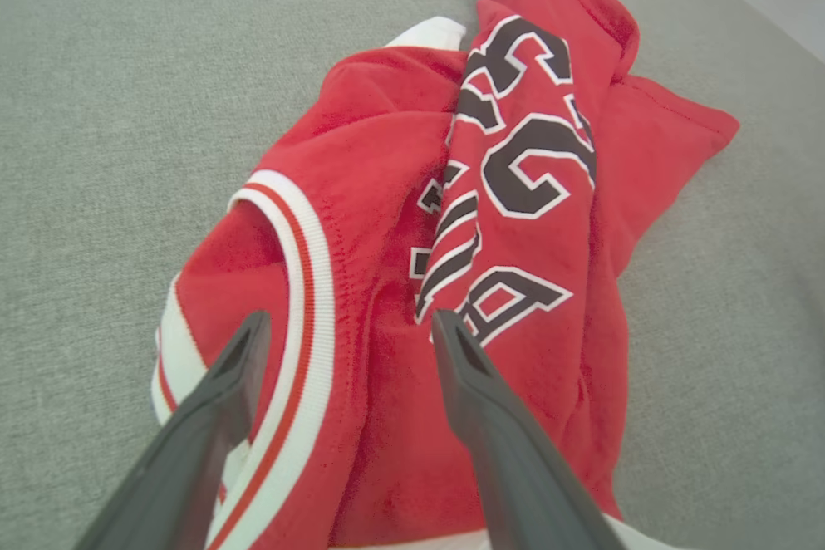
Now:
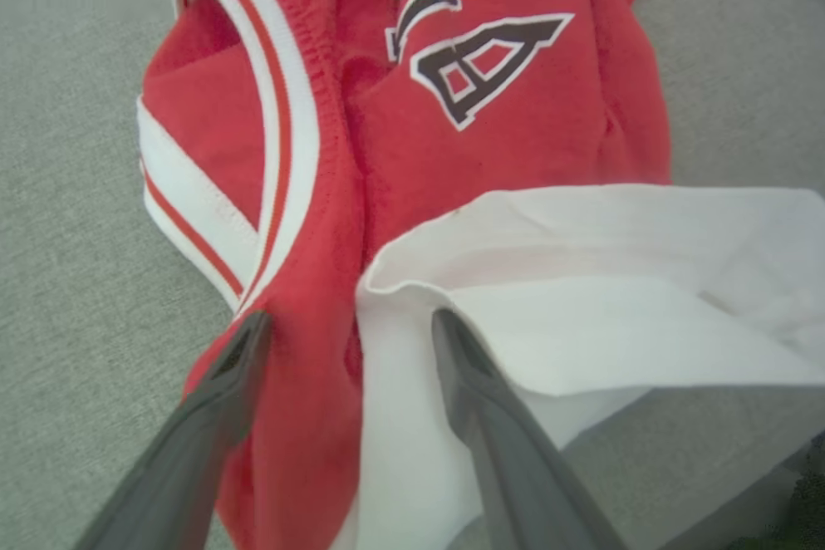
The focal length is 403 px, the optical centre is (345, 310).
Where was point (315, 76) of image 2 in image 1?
[344, 306]
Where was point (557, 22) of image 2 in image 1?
[558, 295]
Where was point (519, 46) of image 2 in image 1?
[521, 297]
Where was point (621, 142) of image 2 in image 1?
[587, 412]
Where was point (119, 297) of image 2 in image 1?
[101, 460]
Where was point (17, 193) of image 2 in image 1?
[13, 309]
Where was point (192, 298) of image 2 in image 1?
hidden
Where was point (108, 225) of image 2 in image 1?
[105, 375]
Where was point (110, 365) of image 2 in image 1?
[78, 533]
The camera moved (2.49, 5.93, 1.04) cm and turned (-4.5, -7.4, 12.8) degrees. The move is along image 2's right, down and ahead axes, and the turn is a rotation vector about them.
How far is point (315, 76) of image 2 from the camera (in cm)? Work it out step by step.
In image 1: (344, 306)
Lens distortion: small
With the camera's turn undone = (344, 306) rotated by (4.5, 7.4, -12.8) degrees = (392, 269)
Shift in y = 269 − 76 = 193 px
Pixels from centre = 269 − 310 = -41 px
Depth = (focal length × move down − pixels from centre × move ahead) ÷ shift = (403 × 5.93 − (-41) × 1.04) ÷ 193 = (2389.79 − (-42.64)) ÷ 193 = 2432.43 ÷ 193 = 12.6 cm
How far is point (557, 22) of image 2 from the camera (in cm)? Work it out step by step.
In image 1: (558, 295)
Lens distortion: too large to triangulate
Depth ≈ 13.2 cm
